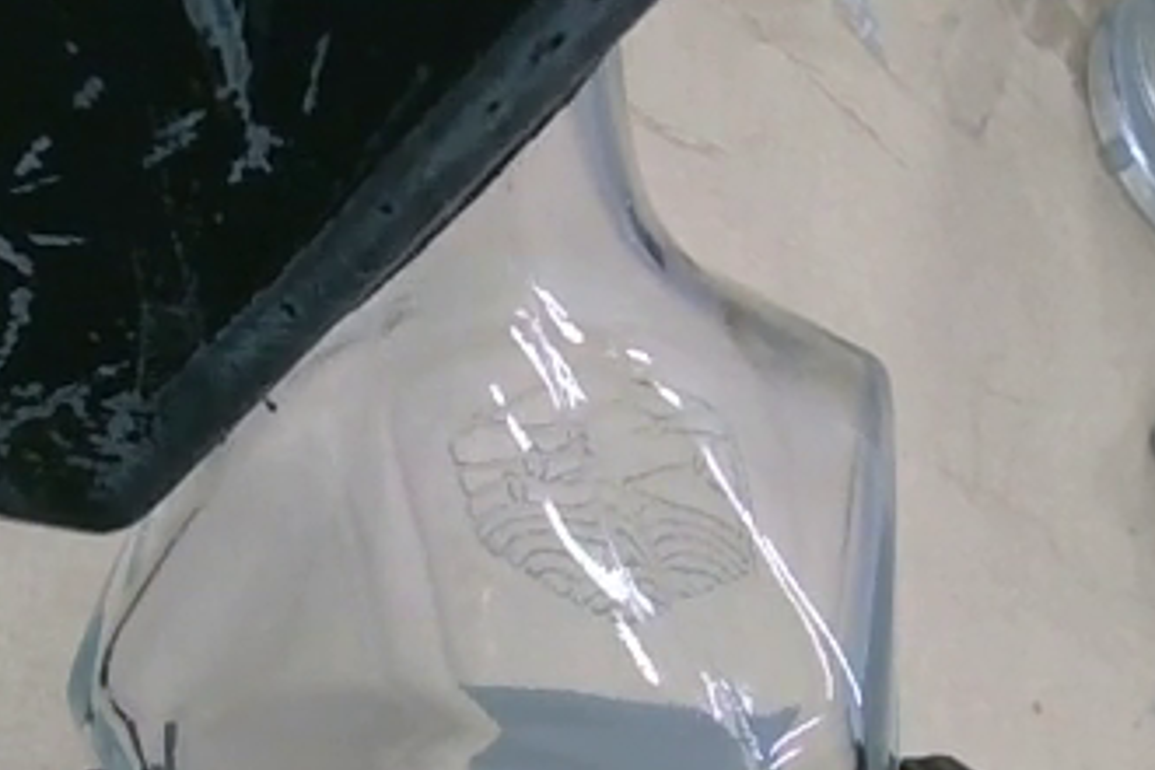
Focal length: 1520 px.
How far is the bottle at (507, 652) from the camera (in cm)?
11.9
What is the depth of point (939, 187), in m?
0.385
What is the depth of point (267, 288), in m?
0.078
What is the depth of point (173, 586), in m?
0.117
